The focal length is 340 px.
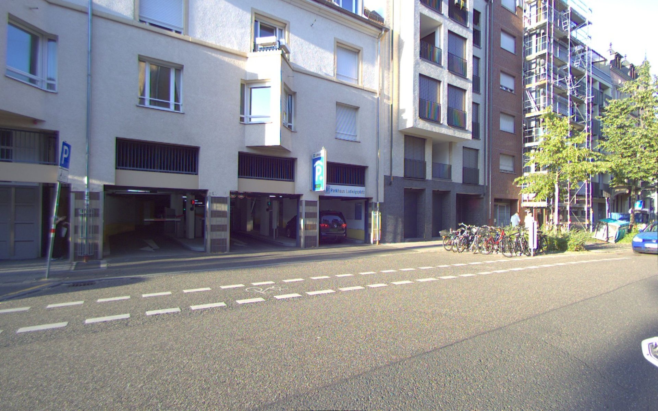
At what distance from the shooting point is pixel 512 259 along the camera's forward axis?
36.6 feet

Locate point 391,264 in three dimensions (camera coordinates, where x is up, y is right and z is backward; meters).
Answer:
(-1.62, 1.79, -10.10)

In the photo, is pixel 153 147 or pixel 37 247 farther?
pixel 153 147

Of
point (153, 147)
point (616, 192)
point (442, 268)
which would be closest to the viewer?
point (442, 268)

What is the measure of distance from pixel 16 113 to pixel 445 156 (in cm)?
1935

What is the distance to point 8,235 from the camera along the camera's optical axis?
1045 cm

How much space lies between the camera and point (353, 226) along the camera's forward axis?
60.4ft

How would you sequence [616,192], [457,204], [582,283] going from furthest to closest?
[616,192], [457,204], [582,283]

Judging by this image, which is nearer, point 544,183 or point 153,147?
point 153,147

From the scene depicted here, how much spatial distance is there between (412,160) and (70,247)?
1546cm

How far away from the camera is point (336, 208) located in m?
19.8

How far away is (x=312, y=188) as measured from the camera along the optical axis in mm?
14834

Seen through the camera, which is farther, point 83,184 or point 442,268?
point 83,184

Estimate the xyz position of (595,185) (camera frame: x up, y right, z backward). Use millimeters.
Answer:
(2135, 26169, -33423)

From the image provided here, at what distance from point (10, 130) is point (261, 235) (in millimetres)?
10285

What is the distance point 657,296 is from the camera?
238 inches

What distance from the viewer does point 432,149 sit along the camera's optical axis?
70.6ft

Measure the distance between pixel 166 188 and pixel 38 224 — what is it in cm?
397

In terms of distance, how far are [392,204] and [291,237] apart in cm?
553

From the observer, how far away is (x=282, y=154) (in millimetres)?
14312

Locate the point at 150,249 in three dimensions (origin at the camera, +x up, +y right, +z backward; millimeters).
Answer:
(-1483, -6811, -12676)

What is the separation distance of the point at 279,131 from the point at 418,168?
29.9 ft

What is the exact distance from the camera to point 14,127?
10463 millimetres
